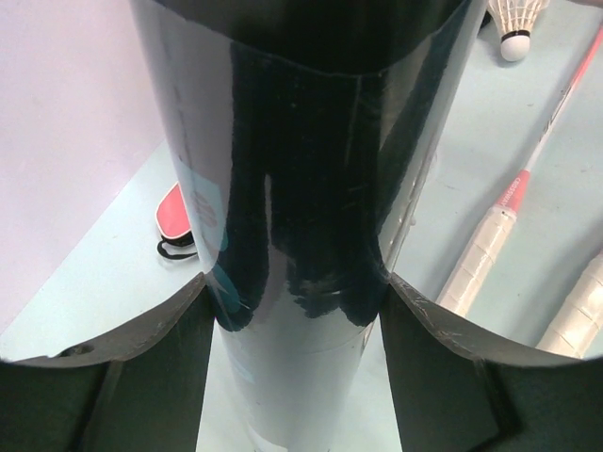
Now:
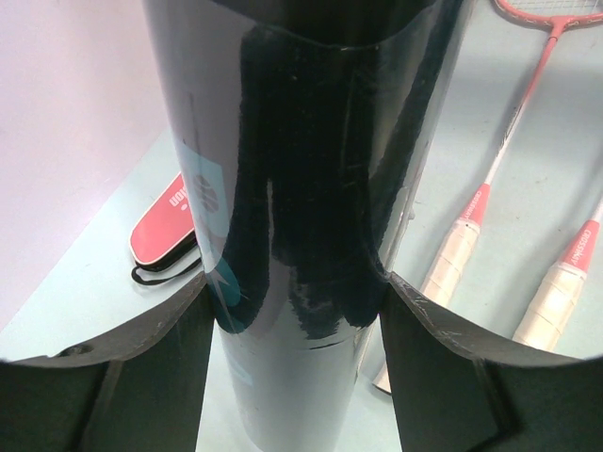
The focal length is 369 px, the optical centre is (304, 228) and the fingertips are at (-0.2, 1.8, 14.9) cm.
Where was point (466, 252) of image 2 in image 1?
[501, 241]
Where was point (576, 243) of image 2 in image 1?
out of view
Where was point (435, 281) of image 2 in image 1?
[467, 268]
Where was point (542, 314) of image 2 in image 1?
[580, 308]
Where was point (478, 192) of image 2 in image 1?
[516, 179]
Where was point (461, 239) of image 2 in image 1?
[496, 227]
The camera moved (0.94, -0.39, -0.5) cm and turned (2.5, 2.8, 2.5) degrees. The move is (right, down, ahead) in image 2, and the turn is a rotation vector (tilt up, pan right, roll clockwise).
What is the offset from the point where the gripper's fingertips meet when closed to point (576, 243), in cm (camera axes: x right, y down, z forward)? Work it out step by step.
In image 1: out of view, so can't triangulate
Estimated depth: about 28.4 cm
Right of the camera: about 21.2 cm
Down from the camera: about 1.1 cm
From the fingertips = (right, down, depth) - fingertips = (21.2, 1.1, 28.4) - (-0.2, 1.8, 14.9) = (21.4, -0.7, 13.5) cm
Between the fingers? no
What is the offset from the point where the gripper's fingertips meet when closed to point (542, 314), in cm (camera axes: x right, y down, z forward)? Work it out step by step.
In image 1: (580, 308)
Lens distortion: small
Without the rotation = (580, 308) rotated by (-2.5, -2.8, -2.5) degrees = (559, 310)
Disparity in x = 559 - 542 = 17 px
Pixels from centre = 559 - 304 = 255 px
Depth = (focal length * move right - pixels from centre * move ahead) / disparity = (369 * 0.94 - 255 * (-0.5)) / 17 = (346.86 - (-127.5)) / 17 = 474.36 / 17 = 27.9 cm
Right of the camera: about 18.2 cm
Down from the camera: about 6.6 cm
From the fingertips = (right, down, depth) - fingertips = (18.2, 6.6, 27.9) - (-0.2, 1.8, 14.9) = (18.4, 4.8, 13.0) cm
Between the fingers? no
